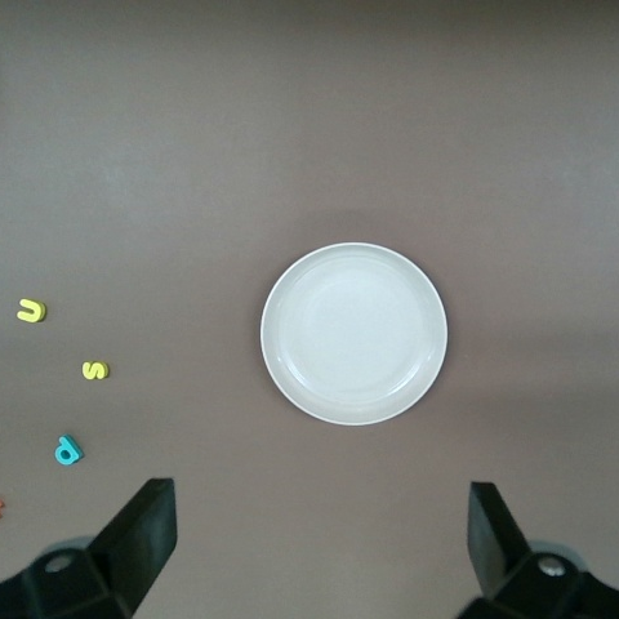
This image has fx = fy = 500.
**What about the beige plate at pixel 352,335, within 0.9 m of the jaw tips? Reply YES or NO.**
YES

